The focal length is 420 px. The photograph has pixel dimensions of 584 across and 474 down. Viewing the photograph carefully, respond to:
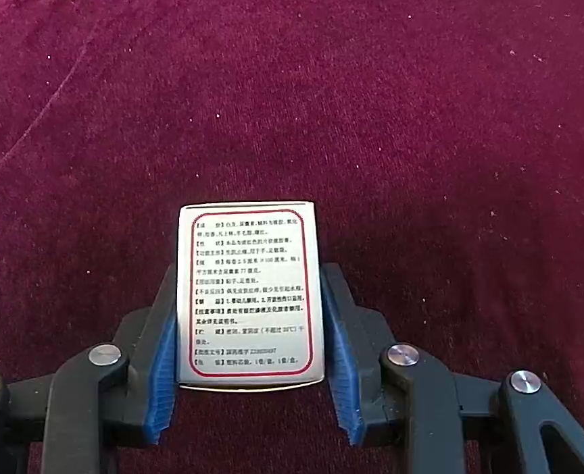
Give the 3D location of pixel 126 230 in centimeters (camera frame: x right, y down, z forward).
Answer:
(-5.9, -0.1, 14.3)

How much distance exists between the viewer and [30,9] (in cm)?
20.5

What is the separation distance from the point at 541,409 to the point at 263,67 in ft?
0.50

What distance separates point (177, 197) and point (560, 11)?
0.20 metres

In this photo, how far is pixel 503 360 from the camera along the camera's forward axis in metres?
0.11

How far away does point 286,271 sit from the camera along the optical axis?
9.7cm

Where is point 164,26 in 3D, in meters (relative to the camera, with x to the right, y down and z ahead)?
(-0.061, -0.101, 0.177)

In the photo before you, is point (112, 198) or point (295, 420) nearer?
point (295, 420)

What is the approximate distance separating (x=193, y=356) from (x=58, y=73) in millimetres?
170

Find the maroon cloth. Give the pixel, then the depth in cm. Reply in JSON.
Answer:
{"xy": [408, 81], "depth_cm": 15.0}

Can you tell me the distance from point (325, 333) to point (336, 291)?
1.1cm

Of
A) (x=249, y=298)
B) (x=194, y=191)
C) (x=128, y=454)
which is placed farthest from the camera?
(x=194, y=191)

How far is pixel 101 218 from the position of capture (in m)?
0.15

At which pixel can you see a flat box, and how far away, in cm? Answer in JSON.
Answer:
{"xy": [249, 294], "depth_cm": 9.6}

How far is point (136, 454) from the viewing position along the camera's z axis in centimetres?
11.6

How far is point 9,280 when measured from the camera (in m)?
0.14

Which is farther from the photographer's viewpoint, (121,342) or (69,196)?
(69,196)

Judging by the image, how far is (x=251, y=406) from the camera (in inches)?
4.68

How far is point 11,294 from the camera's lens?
13.9 cm
